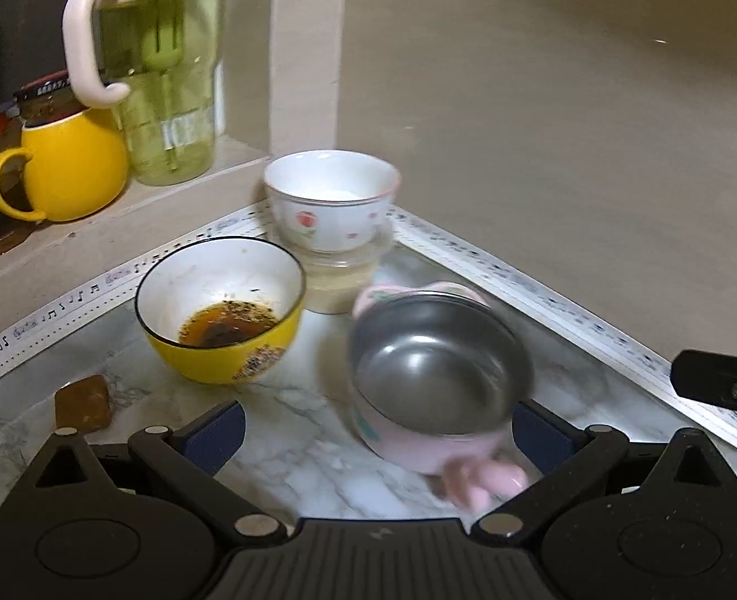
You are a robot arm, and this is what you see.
estimated depth of point x=269, y=342 (metres) ... 0.271
depth of point x=715, y=288 (metres) ... 0.219
distance camera to point x=525, y=237 (metres) ... 0.320
point x=540, y=215 z distance from camera (metres) ... 0.302
point x=188, y=133 camera distance (metres) ... 0.290
point x=334, y=441 depth from viewpoint (metres) ... 0.290
